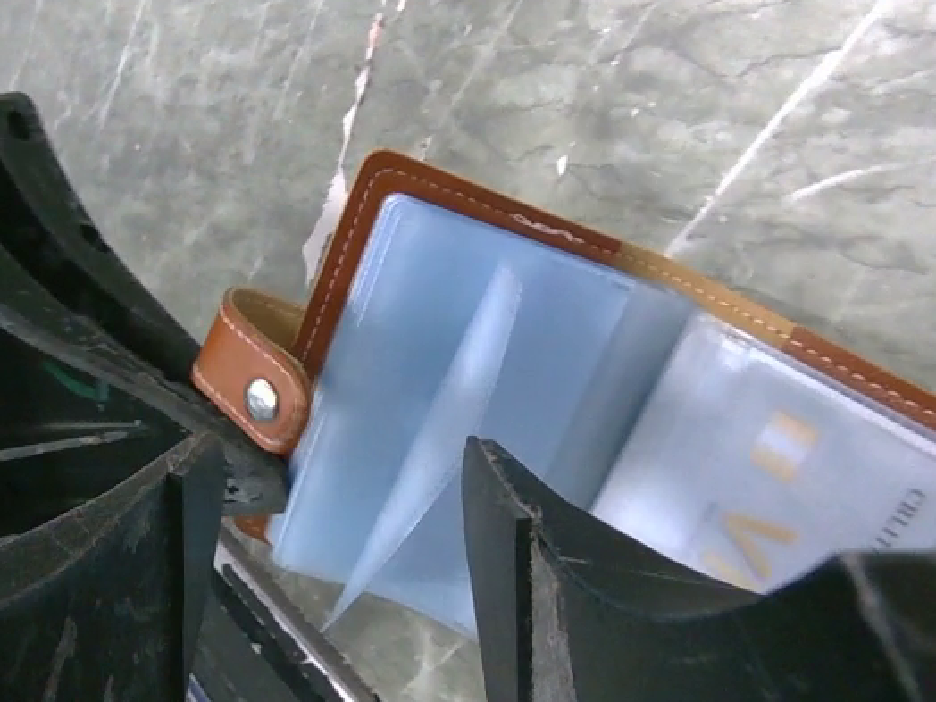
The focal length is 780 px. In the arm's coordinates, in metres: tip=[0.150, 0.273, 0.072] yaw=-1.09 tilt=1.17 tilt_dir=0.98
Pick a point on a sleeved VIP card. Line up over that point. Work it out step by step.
Sleeved VIP card: at (776, 474)
Spot straight below the gripper: (408, 453)
Error right in the image ≈ 0.056 m
Error up in the image ≈ -0.003 m
Image right, in the arm's axes = (cos(yaw), sin(yaw)) = (cos(-1.09), sin(-1.09)) = (0.462, -0.887)
Image up, in the arm's axes = (-sin(yaw), cos(yaw)) = (0.887, 0.462)
Move = error right · image right + error up · image up = 0.056 · (0.462, -0.887) + (-0.003) · (0.887, 0.462) = (0.023, -0.051) m
Target = tip + move = (0.150, 0.273) + (0.023, -0.051) = (0.173, 0.222) m
Distance to move = √(0.023² + (-0.051)²) = 0.056 m
Lined up already (within 0.02 m)? 0.056 ≥ 0.02, so no
